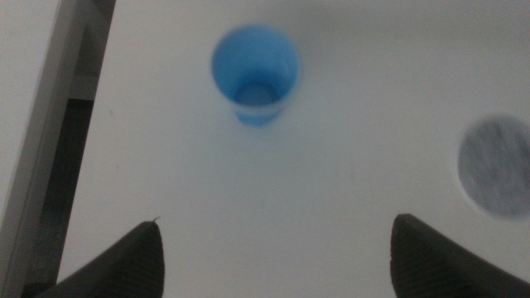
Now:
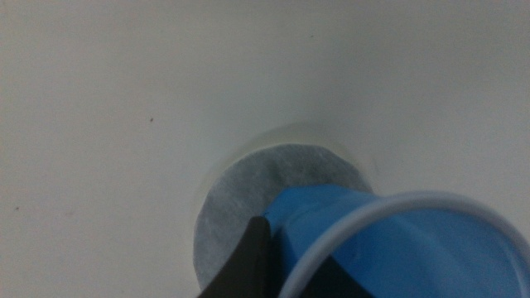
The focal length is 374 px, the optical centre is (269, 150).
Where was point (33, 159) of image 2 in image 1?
[392, 103]
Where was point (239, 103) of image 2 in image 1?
[489, 102]
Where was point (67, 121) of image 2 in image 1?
[410, 91]
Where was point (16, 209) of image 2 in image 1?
[380, 122]
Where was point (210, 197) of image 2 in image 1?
[469, 141]
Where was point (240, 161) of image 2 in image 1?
[486, 128]
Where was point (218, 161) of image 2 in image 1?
[475, 126]
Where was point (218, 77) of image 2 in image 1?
[481, 88]
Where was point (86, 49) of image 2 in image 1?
[424, 64]
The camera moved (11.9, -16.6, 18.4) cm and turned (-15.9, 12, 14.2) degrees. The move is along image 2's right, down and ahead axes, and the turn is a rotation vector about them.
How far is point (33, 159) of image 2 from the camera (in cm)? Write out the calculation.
In image 1: (392, 103)
Lens distortion: small
Without the rotation = (392, 103) rotated by (15.9, -12, -14.2) degrees = (288, -25)
Disparity in x = 288 - 33 = 255 px
Pixels from centre = 288 - 269 = 19 px
Depth = (focal length · move right - pixels from centre · move ahead) / disparity = (374 · 11.9 - 19 · 18.4) / 255 = (4450.6 - 349.6) / 255 = 4101 / 255 = 16.1 cm
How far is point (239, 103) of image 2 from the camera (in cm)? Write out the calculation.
In image 1: (489, 102)
Lens distortion: small
Without the rotation = (489, 102) rotated by (15.9, -12, -14.2) degrees = (379, -45)
Disparity in y = -45 - 103 = -148 px
Pixels from centre = -45 - 150 = -195 px
Depth = (focal length · move down - pixels from centre · move ahead) / disparity = (374 · (-16.6) - (-195) · 18.4) / (-148) = (-6208.4 - (-3588)) / (-148) = -2620.4 / (-148) = 17.7 cm
